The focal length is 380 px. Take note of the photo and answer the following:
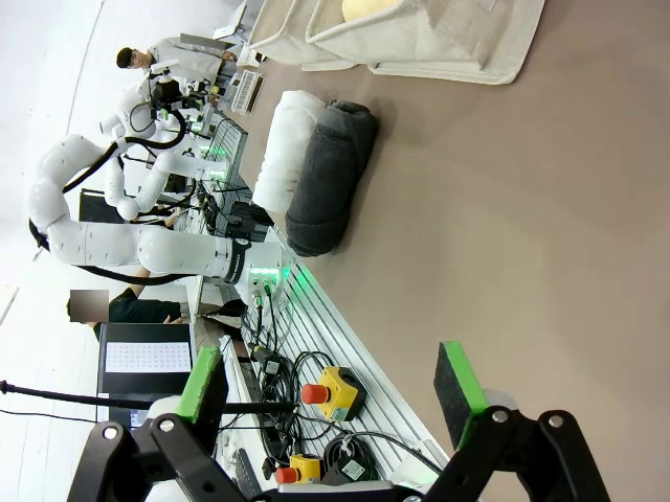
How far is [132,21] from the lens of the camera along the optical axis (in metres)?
3.431

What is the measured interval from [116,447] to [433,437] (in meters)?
0.301

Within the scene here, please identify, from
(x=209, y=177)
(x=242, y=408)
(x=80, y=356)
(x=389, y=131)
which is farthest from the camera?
(x=80, y=356)

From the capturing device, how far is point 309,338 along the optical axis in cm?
86.1

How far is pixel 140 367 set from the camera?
44.72 inches

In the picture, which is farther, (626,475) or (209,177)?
(209,177)

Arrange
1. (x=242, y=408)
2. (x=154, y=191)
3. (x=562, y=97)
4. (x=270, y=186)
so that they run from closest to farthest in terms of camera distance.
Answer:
(x=562, y=97) < (x=270, y=186) < (x=242, y=408) < (x=154, y=191)

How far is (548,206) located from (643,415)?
170 millimetres

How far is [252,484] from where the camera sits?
3.034ft

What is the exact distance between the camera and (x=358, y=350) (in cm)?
68.8

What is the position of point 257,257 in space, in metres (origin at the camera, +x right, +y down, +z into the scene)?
(-0.214, -0.002, 1.021)

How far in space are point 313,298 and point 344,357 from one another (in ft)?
0.611

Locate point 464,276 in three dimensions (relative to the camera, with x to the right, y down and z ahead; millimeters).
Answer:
(114, 16, 327)

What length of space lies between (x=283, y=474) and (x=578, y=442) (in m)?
0.737

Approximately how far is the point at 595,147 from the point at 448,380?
21.8cm

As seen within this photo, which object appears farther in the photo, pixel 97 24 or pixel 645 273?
pixel 97 24

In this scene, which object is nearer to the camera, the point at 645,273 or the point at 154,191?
the point at 645,273

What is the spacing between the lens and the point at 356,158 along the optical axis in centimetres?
46.7

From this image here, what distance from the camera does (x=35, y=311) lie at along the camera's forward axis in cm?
285.9

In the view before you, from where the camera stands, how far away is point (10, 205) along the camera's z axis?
11.190 ft

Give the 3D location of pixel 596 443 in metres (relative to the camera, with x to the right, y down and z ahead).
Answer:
(0.175, 0.125, 0.191)

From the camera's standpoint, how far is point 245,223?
8.084 ft

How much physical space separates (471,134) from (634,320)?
0.748 ft
